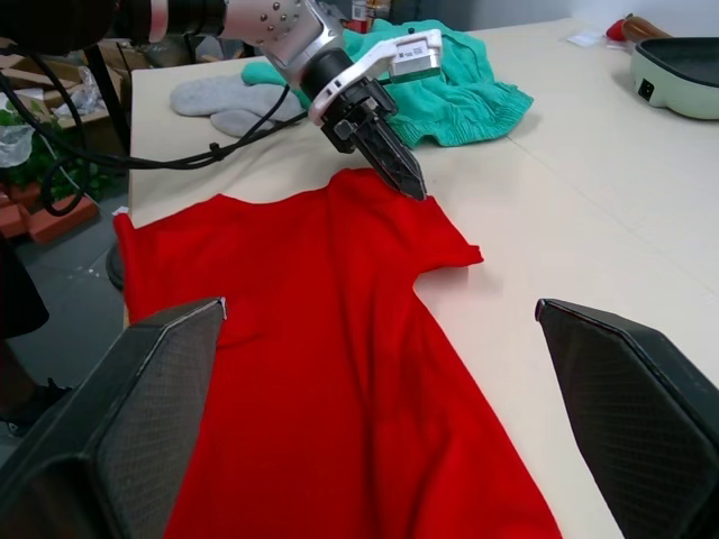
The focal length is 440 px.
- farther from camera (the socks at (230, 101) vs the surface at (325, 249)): the socks at (230, 101)
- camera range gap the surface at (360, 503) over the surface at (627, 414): 13.2 cm
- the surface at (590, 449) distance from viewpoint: 8.1 cm
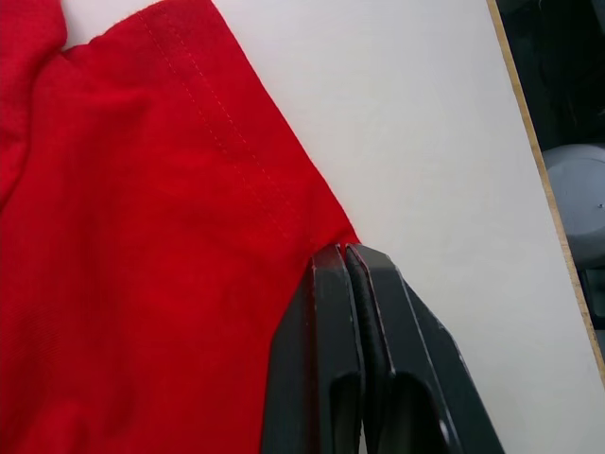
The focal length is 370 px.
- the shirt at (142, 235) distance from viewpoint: 9.7 cm
